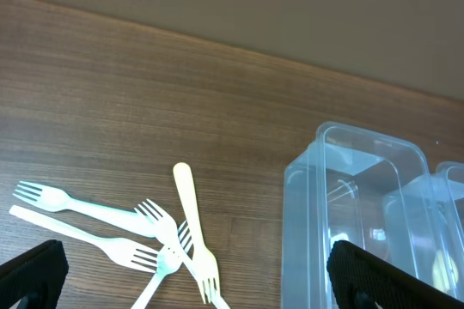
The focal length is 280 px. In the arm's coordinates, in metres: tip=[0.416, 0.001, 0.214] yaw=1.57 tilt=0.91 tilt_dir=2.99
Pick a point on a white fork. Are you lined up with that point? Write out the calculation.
White fork: at (129, 253)
Going straight down, the gripper lands at: (157, 275)
Error right in the picture ≈ -0.031 m
Error up in the picture ≈ 0.021 m
Picture right, in the arm's axes = (cos(yaw), sin(yaw)) = (cos(1.57), sin(1.57)) = (0.001, 1.000)
Picture up, in the arm's axes = (-sin(yaw), cos(yaw)) = (-1.000, 0.001)
Move = error right * picture right + error up * picture up = -0.031 * (0.001, 1.000) + 0.021 * (-1.000, 0.001) = (-0.021, -0.031) m
Goal = tip + move = (0.416, 0.001) + (-0.021, -0.031) = (0.395, -0.030) m
Distance to move = sqrt((-0.021)^2 + (-0.031)^2) = 0.037 m
Lined up (within 0.02 m)? 0.037 >= 0.02, so no
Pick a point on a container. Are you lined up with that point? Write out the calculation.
Container: at (355, 202)
Going straight down, the gripper lands at: (157, 275)
Error right in the picture ≈ 0.265 m
Error up in the picture ≈ 0.095 m
Picture right, in the arm's axes = (cos(yaw), sin(yaw)) = (cos(1.57), sin(1.57)) = (0.001, 1.000)
Picture up, in the arm's axes = (-sin(yaw), cos(yaw)) = (-1.000, 0.001)
Move = error right * picture right + error up * picture up = 0.265 * (0.001, 1.000) + 0.095 * (-1.000, 0.001) = (-0.095, 0.265) m
Goal = tip + move = (0.416, 0.001) + (-0.095, 0.265) = (0.321, 0.266) m
Distance to move = sqrt((-0.095)^2 + 0.265^2) = 0.282 m
Lined up (within 0.02 m)? 0.282 >= 0.02, so no
